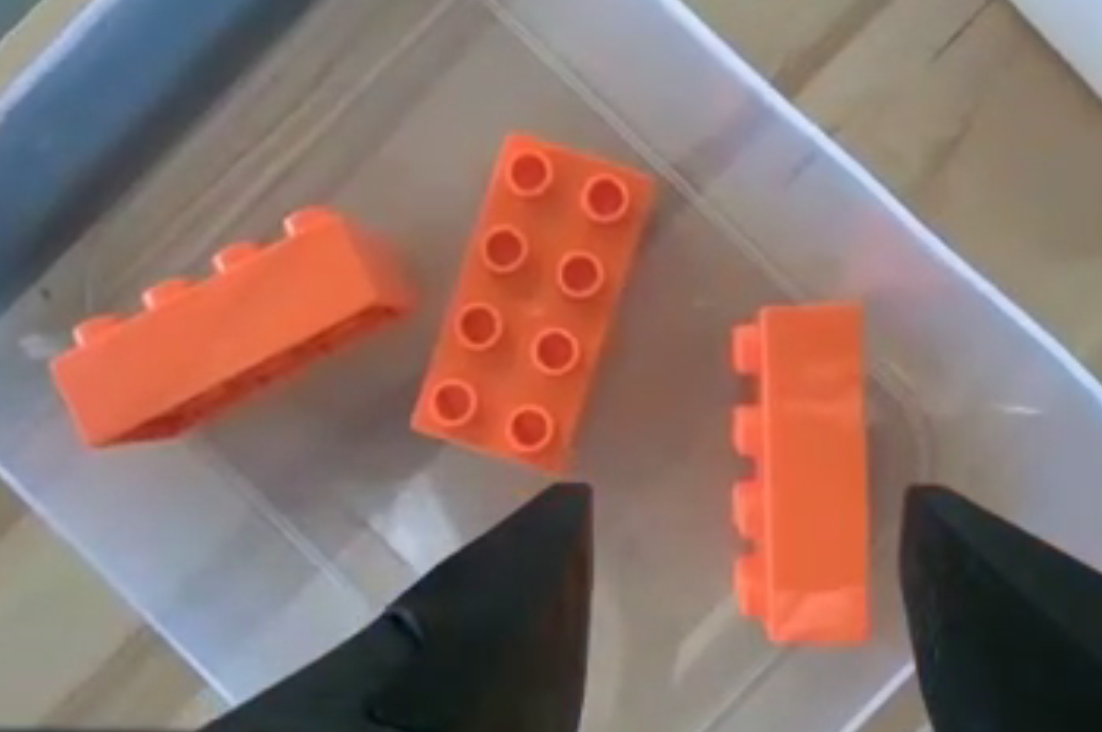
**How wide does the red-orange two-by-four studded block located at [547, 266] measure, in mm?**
around 31 mm

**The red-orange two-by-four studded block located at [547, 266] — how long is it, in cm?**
around 6.2 cm

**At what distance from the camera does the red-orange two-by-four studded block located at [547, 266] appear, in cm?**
around 20.4 cm

